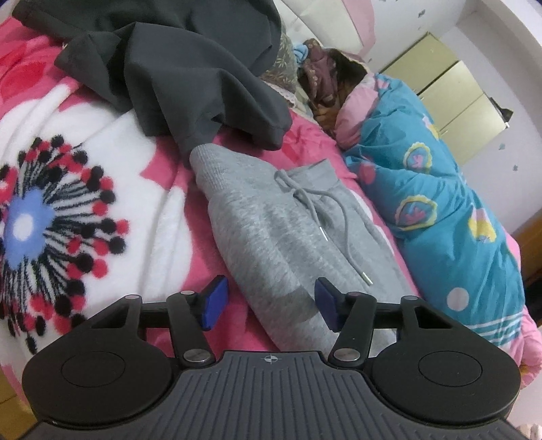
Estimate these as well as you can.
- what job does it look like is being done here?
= sorting or folding clothes
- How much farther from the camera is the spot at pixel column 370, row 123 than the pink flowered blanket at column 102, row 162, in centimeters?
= 52.6
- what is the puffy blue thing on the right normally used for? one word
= warmth
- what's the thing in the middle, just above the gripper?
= it's a grey piece of clothing with a drawstring.
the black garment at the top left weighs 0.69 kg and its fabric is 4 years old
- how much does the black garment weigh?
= 0.69 kg
